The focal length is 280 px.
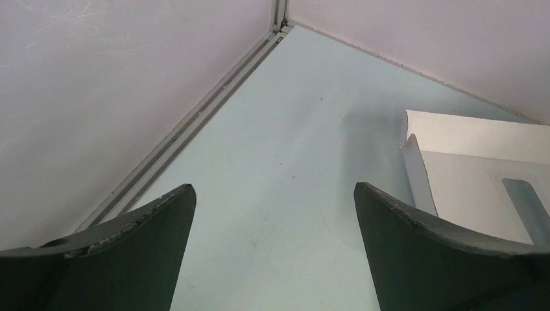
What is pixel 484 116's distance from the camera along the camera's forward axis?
0.53 metres

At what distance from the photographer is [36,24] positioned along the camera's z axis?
0.25 m

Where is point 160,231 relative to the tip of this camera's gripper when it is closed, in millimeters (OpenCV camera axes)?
(-43, 10, -44)

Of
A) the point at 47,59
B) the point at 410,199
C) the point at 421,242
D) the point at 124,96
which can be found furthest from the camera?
the point at 410,199

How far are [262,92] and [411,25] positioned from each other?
0.32m

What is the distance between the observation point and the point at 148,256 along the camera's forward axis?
9.5cm

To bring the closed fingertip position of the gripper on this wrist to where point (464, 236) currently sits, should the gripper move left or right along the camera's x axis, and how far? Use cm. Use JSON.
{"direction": "right", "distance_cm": 5.4}

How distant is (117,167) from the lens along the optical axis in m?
0.42

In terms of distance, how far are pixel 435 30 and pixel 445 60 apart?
0.219 feet

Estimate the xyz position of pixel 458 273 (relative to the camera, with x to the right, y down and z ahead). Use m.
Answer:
(0.043, 0.028, 0.065)

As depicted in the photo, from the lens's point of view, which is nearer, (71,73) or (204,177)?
(71,73)

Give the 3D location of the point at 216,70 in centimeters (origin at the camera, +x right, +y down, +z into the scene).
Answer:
(-11.8, -16.6, 54.0)

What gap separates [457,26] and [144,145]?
1.917 feet

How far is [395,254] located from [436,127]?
0.38 metres

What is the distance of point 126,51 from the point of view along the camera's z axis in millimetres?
345

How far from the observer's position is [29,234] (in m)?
0.34

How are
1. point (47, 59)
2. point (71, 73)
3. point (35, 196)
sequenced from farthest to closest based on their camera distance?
1. point (35, 196)
2. point (71, 73)
3. point (47, 59)

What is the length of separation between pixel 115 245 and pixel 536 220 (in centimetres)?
52.9

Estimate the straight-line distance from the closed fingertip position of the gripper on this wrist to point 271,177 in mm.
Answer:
273

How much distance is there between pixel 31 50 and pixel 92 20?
6.6 cm

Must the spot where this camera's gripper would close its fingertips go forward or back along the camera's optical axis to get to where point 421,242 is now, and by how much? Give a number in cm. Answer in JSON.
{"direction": "back", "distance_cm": 6.8}

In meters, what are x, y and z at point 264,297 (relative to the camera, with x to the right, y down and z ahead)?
(-0.015, 0.171, 0.336)

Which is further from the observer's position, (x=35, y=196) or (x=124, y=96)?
(x=124, y=96)

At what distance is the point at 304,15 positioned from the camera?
62.9 cm

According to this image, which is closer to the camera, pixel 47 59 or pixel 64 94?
pixel 47 59

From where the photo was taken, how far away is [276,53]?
57.0 centimetres

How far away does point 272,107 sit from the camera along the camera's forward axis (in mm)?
493
